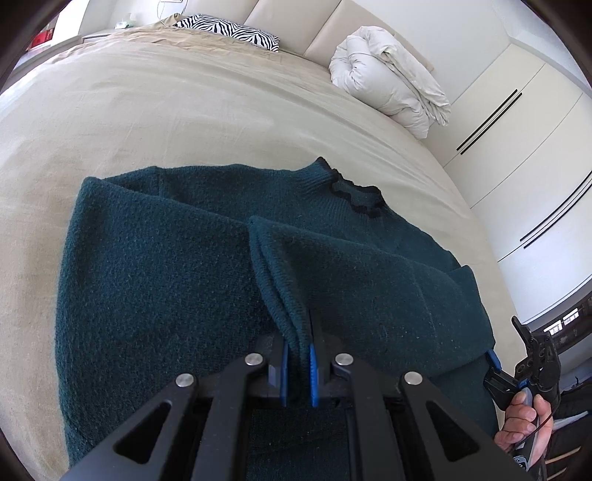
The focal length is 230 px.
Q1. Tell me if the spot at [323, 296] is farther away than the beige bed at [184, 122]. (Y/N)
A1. N.

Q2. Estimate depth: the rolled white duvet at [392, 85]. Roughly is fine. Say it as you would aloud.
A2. Eight hundred twenty-one millimetres.

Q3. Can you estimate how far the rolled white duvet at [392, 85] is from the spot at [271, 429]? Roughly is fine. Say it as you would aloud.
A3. One thousand two hundred seventy-eight millimetres.

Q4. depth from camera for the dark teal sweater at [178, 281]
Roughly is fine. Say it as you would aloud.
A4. One hundred five millimetres.

